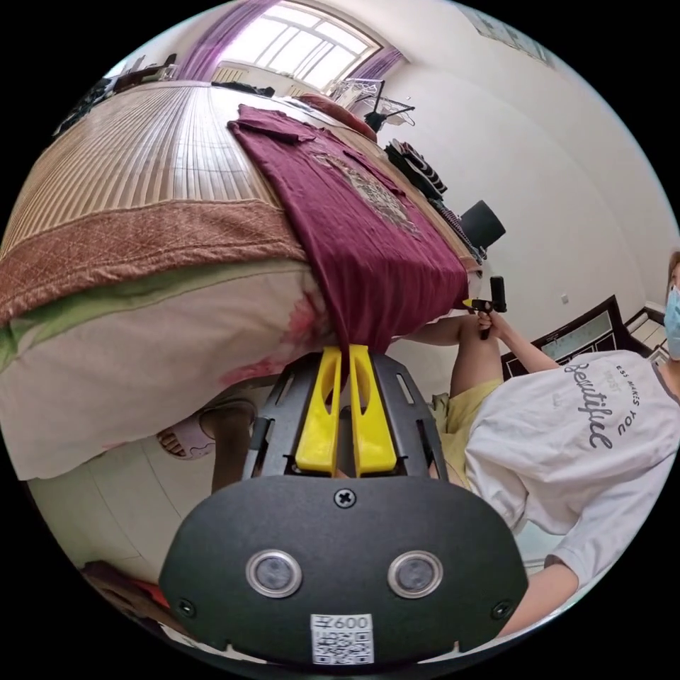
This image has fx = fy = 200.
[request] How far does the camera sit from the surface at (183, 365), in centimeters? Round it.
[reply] 15 cm.
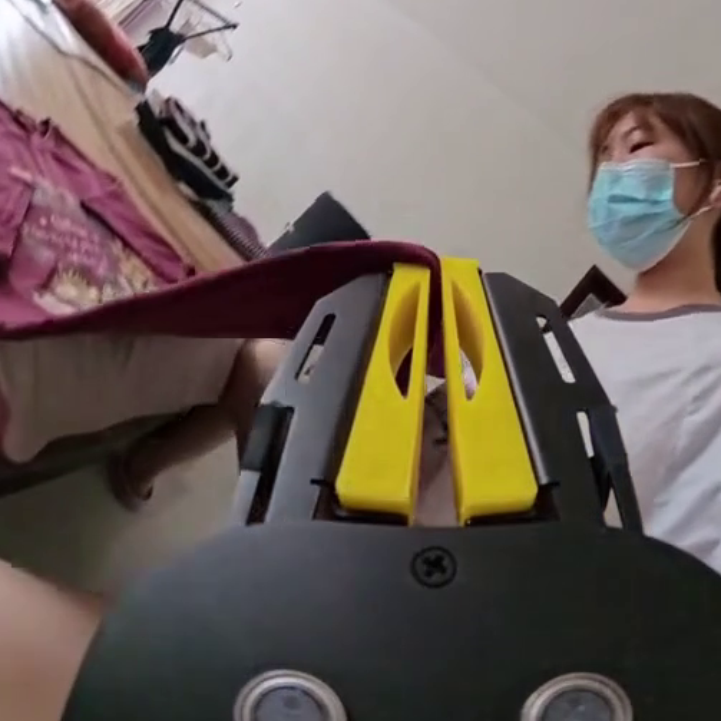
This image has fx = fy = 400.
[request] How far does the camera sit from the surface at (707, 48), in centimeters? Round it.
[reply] 146 cm.
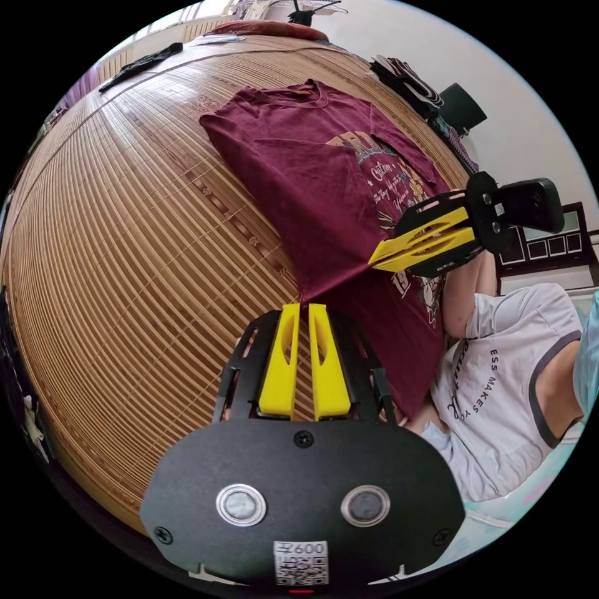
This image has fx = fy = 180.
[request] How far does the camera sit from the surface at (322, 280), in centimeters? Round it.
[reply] 28 cm.
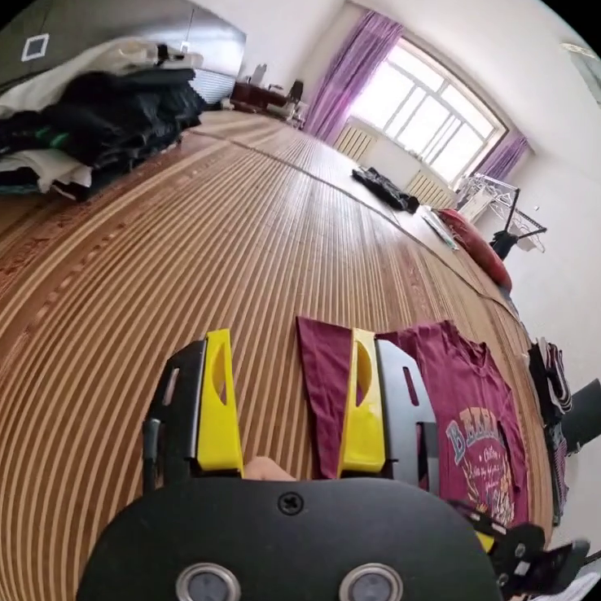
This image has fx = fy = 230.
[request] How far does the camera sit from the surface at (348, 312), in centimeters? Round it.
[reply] 46 cm.
